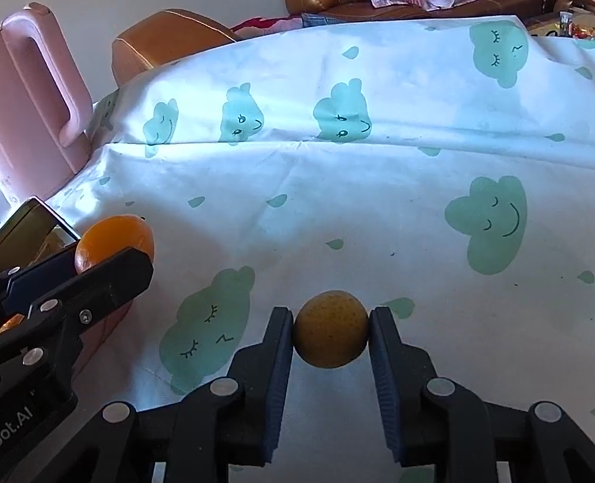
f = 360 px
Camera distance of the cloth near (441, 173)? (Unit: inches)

7.7 in

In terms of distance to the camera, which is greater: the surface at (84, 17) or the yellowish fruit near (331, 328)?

the surface at (84, 17)

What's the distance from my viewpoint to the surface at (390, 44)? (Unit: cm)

22.6 cm

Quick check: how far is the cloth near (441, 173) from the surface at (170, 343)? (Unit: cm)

17.5 cm

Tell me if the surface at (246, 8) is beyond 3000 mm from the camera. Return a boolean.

false

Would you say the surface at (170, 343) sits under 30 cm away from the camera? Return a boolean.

true

